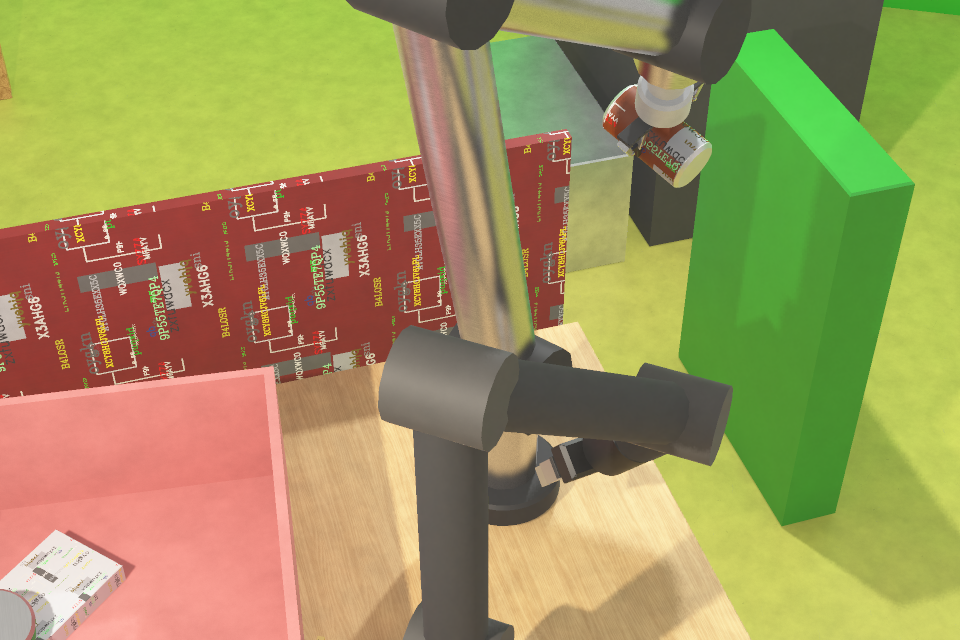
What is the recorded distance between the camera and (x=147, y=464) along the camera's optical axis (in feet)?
5.56

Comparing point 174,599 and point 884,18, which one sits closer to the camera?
point 174,599

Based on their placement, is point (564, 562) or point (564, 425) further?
point (564, 562)

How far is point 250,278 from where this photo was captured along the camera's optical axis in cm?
185.1

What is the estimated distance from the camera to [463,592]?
124.6 cm

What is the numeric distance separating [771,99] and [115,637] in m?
1.55

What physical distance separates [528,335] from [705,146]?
12.95 inches

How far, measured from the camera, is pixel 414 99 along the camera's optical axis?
4.148ft

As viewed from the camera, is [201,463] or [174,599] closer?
[174,599]

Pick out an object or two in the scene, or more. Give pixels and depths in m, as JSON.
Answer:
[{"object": "can", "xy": [661, 144], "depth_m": 1.666}]

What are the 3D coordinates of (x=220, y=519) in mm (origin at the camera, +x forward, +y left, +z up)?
(1692, 305, -234)

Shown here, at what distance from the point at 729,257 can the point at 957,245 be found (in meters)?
0.99

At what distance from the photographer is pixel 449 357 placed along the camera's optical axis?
1.09 metres

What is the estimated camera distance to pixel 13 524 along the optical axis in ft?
5.53

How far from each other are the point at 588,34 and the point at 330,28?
3179mm

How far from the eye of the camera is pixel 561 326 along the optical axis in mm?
1952

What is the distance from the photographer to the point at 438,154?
1302mm

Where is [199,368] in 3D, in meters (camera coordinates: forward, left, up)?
(1.922, 0.374, -0.065)
